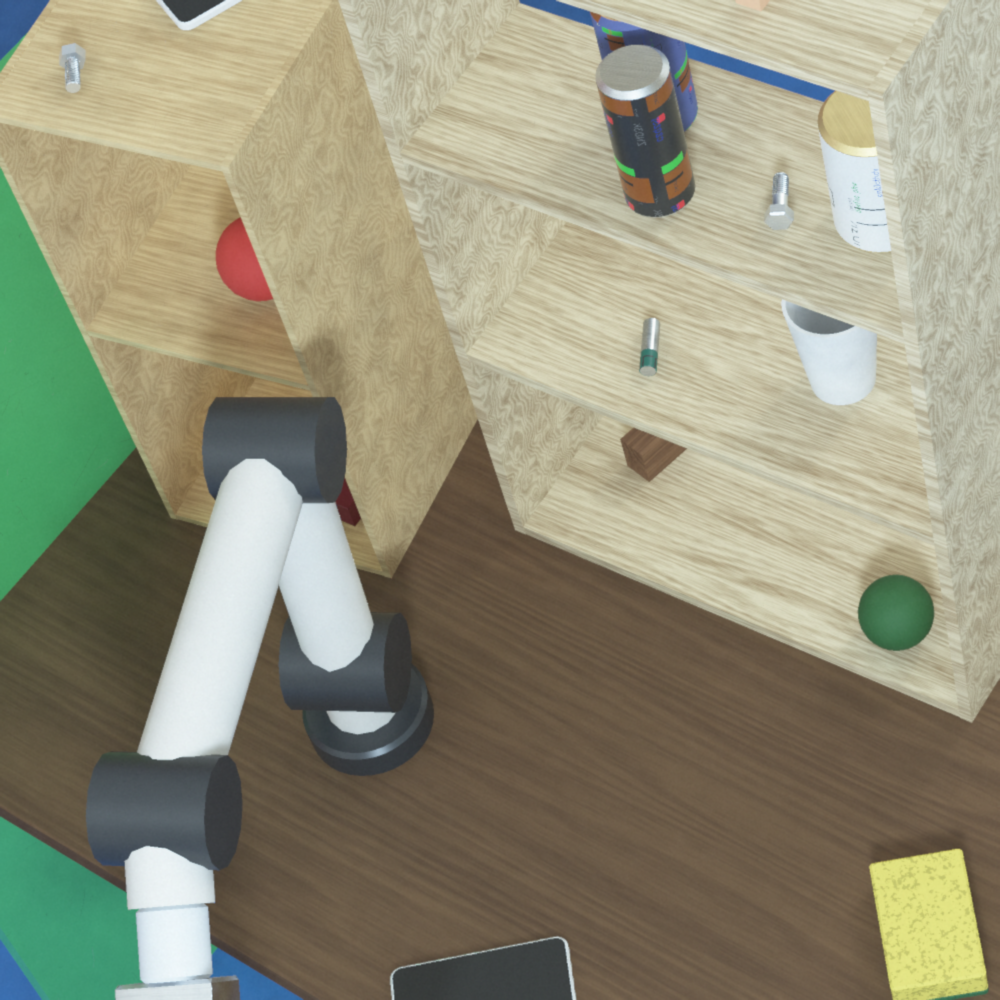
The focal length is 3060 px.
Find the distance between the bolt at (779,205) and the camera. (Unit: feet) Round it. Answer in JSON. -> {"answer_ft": 7}
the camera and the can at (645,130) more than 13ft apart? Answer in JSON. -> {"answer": false}
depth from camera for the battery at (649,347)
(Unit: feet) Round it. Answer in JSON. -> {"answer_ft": 8}
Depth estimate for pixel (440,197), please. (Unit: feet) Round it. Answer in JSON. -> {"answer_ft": 8}
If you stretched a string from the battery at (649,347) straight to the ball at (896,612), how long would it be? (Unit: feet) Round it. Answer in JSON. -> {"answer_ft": 1}
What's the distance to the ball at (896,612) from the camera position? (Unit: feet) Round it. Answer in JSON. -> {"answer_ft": 8}
